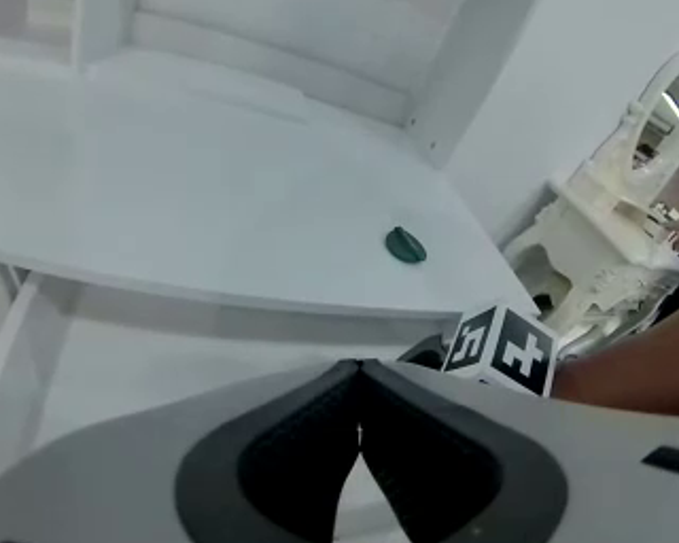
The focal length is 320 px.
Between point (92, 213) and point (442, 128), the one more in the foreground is point (92, 213).
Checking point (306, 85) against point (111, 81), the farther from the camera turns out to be point (306, 85).
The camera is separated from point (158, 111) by 389 mm.
